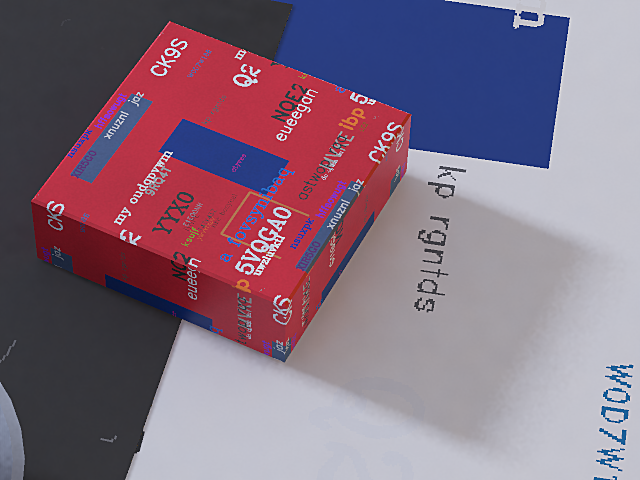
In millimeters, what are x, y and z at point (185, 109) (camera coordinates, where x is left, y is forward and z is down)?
(40, 667, -39)

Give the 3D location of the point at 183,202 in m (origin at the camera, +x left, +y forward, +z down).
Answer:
(0.039, 0.645, -0.011)

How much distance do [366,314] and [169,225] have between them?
6.4 centimetres

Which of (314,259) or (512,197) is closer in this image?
(314,259)

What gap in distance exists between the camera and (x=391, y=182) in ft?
2.223

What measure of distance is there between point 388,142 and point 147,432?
0.367 feet

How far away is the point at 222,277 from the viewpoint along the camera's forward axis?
628 millimetres

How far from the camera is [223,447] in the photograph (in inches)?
24.63

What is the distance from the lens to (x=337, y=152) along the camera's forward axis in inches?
25.91

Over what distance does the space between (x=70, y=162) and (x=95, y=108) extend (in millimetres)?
54

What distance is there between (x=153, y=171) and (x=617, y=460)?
15.6 centimetres

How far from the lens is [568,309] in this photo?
0.659 metres

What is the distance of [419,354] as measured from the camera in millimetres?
647

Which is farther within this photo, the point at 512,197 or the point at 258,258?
the point at 512,197

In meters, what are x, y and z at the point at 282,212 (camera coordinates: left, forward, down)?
(0.011, 0.643, -0.008)

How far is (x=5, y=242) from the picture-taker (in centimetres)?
66.9

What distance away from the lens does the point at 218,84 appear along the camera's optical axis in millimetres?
674

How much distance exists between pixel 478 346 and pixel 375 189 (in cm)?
5.6

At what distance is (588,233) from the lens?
677mm

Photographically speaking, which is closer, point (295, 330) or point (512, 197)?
point (295, 330)

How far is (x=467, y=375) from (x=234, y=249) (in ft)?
0.249
